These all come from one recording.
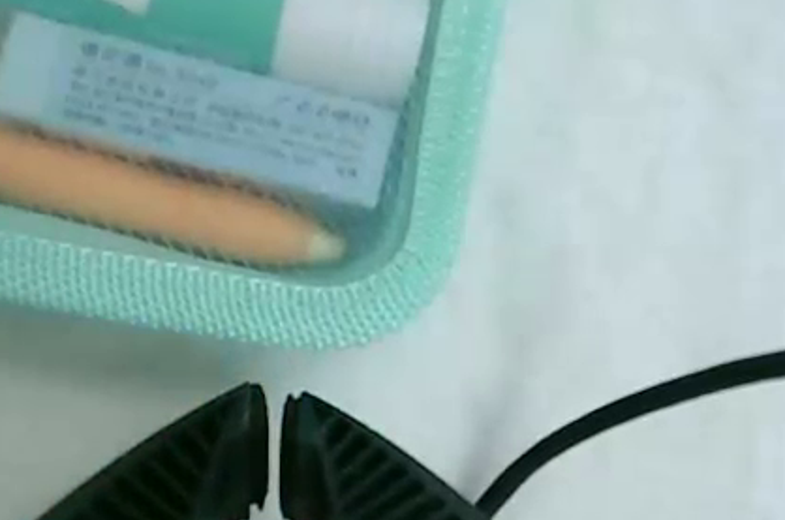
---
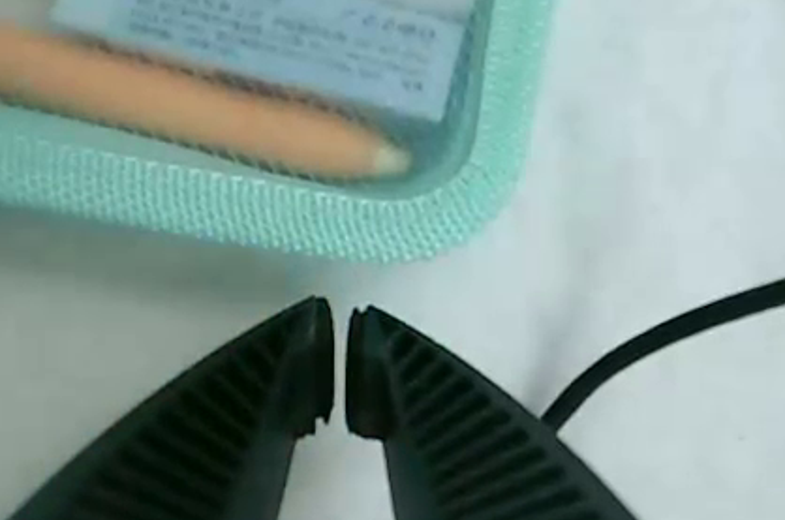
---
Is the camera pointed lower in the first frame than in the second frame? No
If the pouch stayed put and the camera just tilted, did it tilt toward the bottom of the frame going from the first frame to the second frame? Yes
